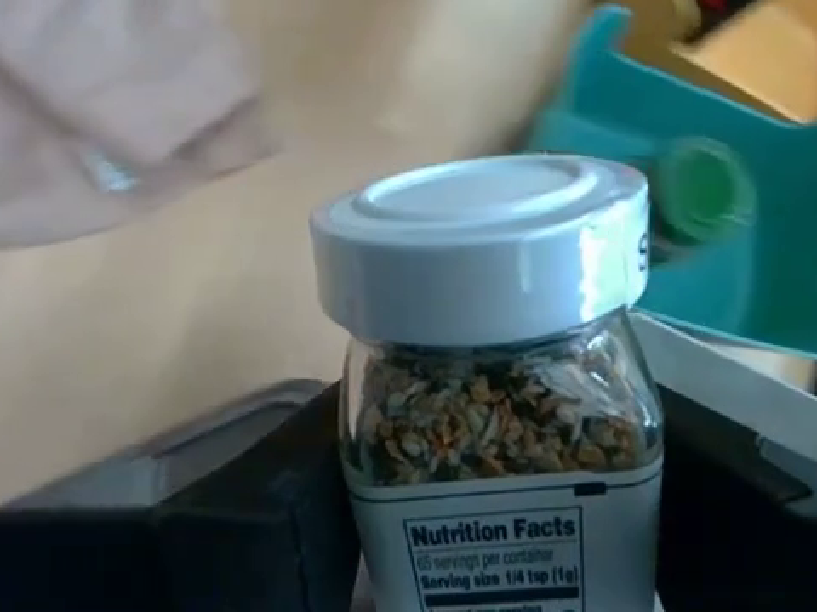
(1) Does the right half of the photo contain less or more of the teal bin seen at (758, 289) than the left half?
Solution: more
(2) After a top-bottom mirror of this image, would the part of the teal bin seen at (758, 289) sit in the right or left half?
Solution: right
